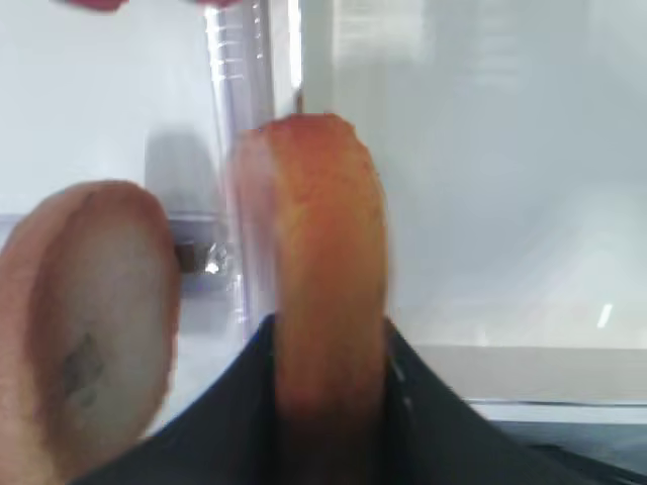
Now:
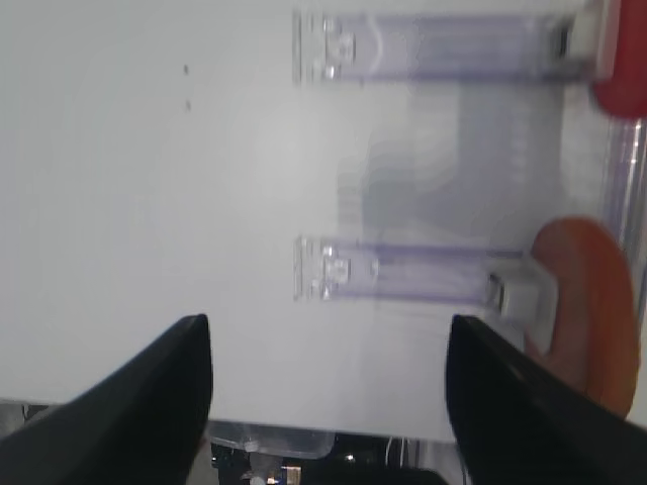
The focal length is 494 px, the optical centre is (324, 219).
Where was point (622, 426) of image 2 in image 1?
on the gripper
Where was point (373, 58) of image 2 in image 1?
out of view
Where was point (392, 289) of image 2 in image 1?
out of view
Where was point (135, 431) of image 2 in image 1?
on the gripper
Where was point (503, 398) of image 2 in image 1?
on the gripper
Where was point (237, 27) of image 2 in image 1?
out of view
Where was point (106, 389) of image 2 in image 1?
on the gripper
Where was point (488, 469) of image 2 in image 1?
on the gripper
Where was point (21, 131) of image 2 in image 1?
out of view
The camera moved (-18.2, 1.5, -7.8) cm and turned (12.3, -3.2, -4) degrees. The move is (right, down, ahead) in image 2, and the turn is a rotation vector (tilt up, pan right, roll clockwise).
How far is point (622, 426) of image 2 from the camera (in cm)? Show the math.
In image 1: it moves with the camera, so can't triangulate
Estimated depth ≈ 7.2 cm
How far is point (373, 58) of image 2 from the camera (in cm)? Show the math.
In image 1: out of view, so can't triangulate
Estimated depth ≈ 26.6 cm
